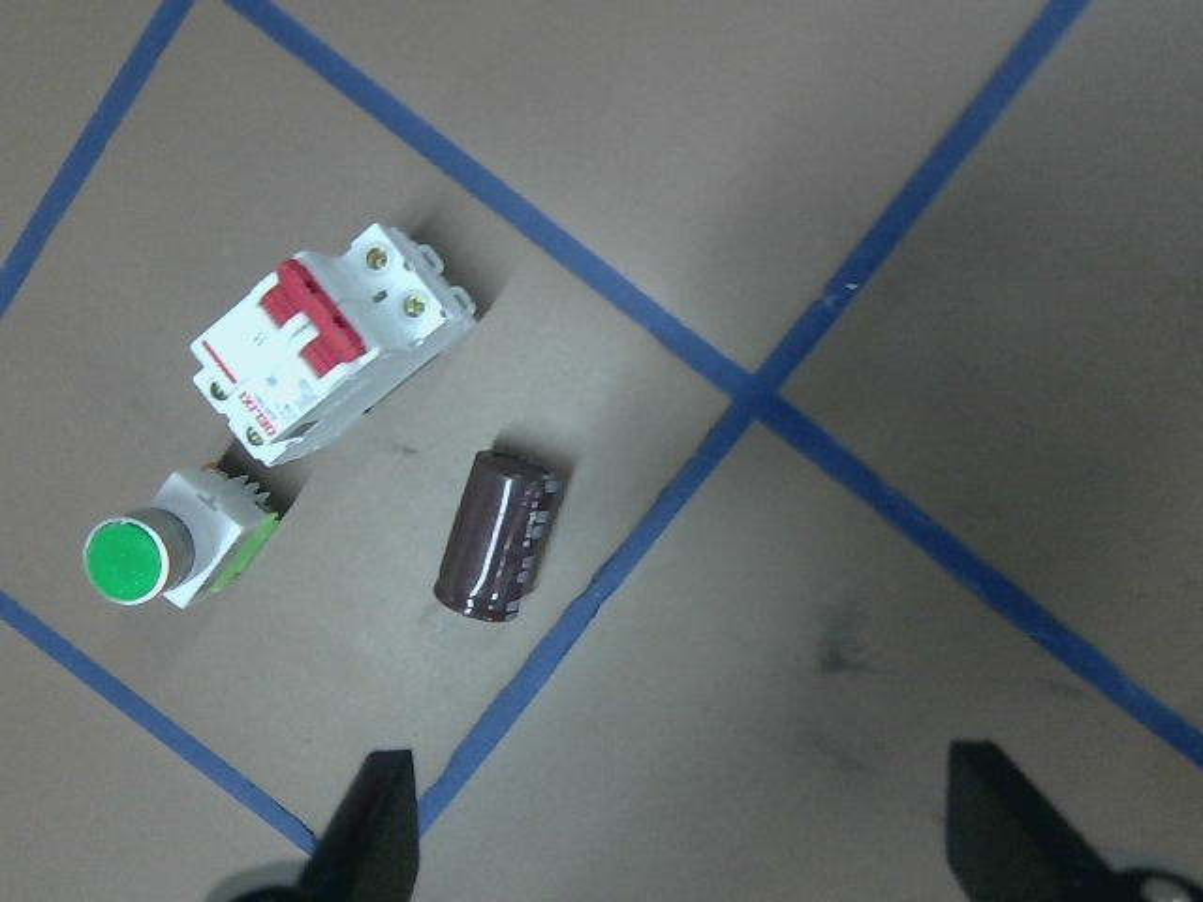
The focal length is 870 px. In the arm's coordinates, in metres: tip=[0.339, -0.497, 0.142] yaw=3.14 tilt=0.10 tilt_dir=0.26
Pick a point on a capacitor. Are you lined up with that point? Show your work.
Capacitor: at (502, 517)
Where the gripper would land: (681, 564)
Error right in the image ~ -0.056 m
Error up in the image ~ 0.022 m
Image right, in the arm's axes = (cos(yaw), sin(yaw)) = (cos(3.14), sin(3.14)) = (-1.000, 0.002)
Image up, in the arm's axes = (-sin(yaw), cos(yaw)) = (-0.002, -1.000)
Move = error right * image right + error up * image up = -0.056 * (-1.000, 0.002) + 0.022 * (-0.002, -1.000) = (0.056, -0.022) m
New position = tip + move = (0.339, -0.497) + (0.056, -0.022) = (0.395, -0.519) m
Distance to move = sqrt(0.056**2 + (-0.022)**2) = 0.060 m
Lined up (within 0.02 m)? 0.060 >= 0.02, so no
